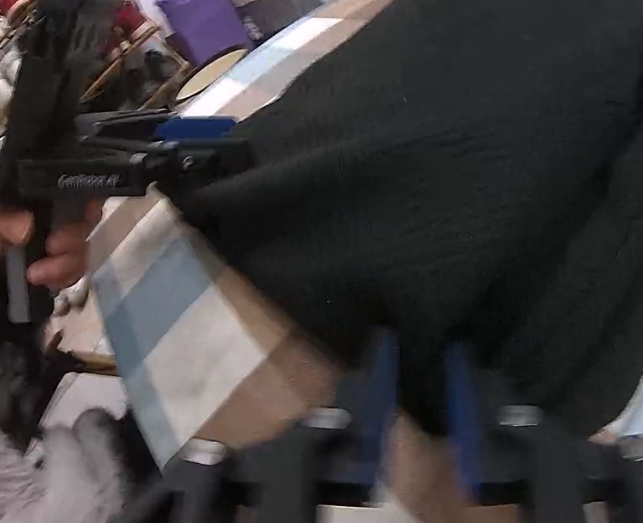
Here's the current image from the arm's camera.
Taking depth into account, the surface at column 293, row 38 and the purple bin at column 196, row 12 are 1464 millimeters apart.
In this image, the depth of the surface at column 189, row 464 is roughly 76 millimeters.
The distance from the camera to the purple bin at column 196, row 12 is 1468 millimeters.
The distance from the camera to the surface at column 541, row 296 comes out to 126 millimeters.
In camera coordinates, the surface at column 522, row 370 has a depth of 120 millimeters.
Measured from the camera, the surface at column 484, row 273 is 121 millimeters away.
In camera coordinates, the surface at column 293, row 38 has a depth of 394 millimeters.
